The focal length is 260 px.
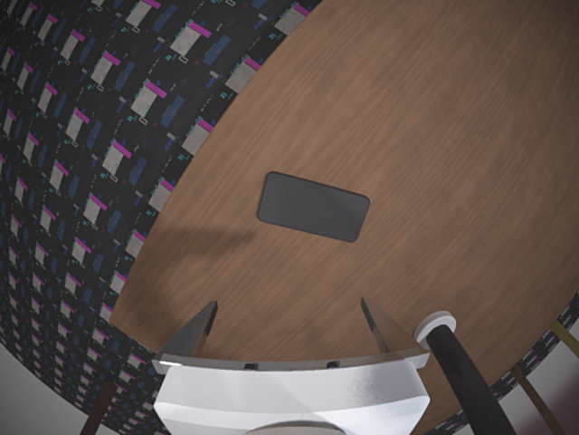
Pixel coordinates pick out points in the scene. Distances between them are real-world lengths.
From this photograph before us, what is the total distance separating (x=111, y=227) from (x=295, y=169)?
145.8cm

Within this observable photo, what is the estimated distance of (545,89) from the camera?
287 millimetres

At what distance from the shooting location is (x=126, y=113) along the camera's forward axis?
3.673 feet

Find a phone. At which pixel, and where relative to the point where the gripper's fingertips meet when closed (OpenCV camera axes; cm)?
(312,207), offset (3.0, -6.8, 18.7)

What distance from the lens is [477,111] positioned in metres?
0.310

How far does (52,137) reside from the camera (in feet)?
3.666

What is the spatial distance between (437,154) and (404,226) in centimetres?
11.7

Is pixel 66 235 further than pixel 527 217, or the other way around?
pixel 66 235

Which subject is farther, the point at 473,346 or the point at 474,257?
the point at 473,346

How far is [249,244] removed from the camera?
1.216ft

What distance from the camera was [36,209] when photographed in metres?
1.264

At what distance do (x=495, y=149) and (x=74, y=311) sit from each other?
257.0 cm

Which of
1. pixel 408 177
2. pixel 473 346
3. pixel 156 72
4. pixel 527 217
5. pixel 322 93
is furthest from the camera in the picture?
pixel 156 72

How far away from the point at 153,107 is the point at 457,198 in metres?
1.322

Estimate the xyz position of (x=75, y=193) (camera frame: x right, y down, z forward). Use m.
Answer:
(-1.315, -0.147, 1.244)

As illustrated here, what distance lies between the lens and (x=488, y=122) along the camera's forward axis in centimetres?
31.5

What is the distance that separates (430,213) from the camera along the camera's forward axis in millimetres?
362

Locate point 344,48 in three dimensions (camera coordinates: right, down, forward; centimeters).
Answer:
(7.0, -21.6, 28.5)
